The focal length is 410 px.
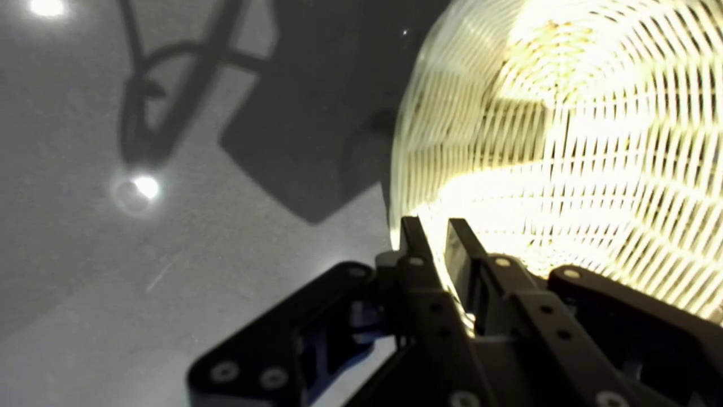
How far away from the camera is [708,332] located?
3.78 inches

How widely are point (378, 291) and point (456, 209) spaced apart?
0.403 feet

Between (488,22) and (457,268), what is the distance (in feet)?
0.386

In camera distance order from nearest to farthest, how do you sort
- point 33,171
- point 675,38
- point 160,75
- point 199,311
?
point 675,38, point 160,75, point 33,171, point 199,311

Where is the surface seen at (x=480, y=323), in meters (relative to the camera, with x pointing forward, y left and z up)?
(0.132, -0.038, -0.038)

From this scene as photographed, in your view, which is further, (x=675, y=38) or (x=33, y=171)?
(x=33, y=171)

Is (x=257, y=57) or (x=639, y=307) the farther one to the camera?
(x=257, y=57)

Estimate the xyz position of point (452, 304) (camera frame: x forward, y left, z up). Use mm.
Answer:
(99, -21, -24)

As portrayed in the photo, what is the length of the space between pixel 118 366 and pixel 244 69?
0.892 ft

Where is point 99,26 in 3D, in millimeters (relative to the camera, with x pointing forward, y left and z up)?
(222, 141, 95)

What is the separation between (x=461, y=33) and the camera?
0.185 m

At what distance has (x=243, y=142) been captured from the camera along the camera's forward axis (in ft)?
0.806

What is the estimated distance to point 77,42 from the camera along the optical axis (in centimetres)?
22.7

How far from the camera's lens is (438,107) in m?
0.197

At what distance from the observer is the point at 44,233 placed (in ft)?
0.938

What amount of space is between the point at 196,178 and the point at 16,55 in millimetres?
116

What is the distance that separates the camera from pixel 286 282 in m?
0.289

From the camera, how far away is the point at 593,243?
0.234 meters

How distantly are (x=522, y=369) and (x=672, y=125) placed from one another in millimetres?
183

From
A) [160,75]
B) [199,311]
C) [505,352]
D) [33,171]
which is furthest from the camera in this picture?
[199,311]

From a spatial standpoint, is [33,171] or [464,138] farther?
[33,171]

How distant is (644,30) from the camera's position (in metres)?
0.194

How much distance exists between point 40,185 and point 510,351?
303 millimetres
